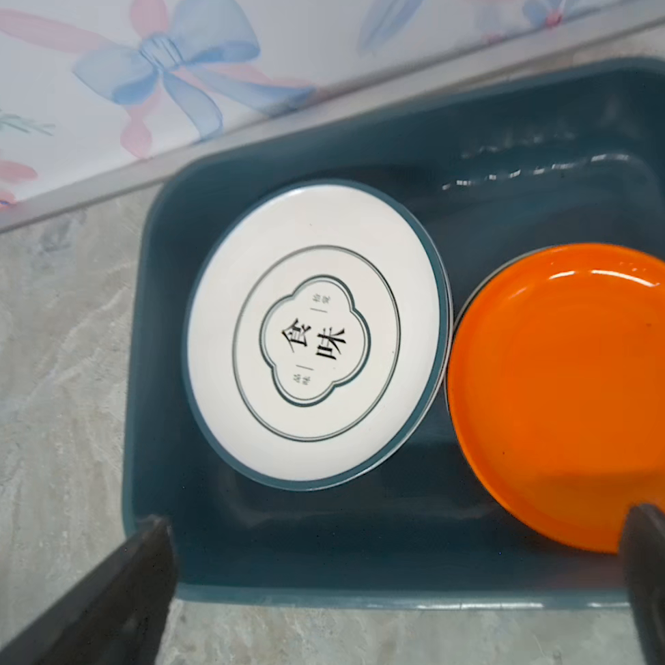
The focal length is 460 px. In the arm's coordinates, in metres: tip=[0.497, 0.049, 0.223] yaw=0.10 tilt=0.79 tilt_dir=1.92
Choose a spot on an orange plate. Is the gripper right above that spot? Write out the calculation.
Orange plate: pixel (599, 393)
Where the gripper would land: (476, 478)
Offset right in the image ≈ 0.070 m
Offset up in the image ≈ 0.042 m
Image right, in the arm's axes = (cos(yaw), sin(yaw)) = (cos(0.10), sin(0.10)) = (0.995, 0.100)
Image up, in the arm's axes = (-sin(yaw), cos(yaw)) = (-0.100, 0.995)
Move = offset right * image right + offset up * image up = 0.070 * (0.995, 0.100) + 0.042 * (-0.100, 0.995) = (0.065, 0.049) m
Goal = tip + move = (0.497, 0.049) + (0.065, 0.049) = (0.562, 0.098) m
Length of the move = sqrt(0.065^2 + 0.049^2) = 0.081 m
Lined up (within 0.02 m)? 0.081 >= 0.02, so no
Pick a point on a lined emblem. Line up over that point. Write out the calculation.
Lined emblem: pixel (313, 343)
Where the gripper would land: (476, 478)
Offset right in the image ≈ -0.105 m
Offset up in the image ≈ 0.075 m
Image right, in the arm's axes = (cos(yaw), sin(yaw)) = (cos(0.10), sin(0.10)) = (0.995, 0.100)
Image up, in the arm's axes = (-sin(yaw), cos(yaw)) = (-0.100, 0.995)
Move = offset right * image right + offset up * image up = -0.105 * (0.995, 0.100) + 0.075 * (-0.100, 0.995) = (-0.112, 0.064) m
Goal = tip + move = (0.497, 0.049) + (-0.112, 0.064) = (0.385, 0.113) m
Length of the move = sqrt((-0.112)^2 + 0.064^2) = 0.129 m
Lined up before the move (within 0.02 m)? 0.129 >= 0.02, so no
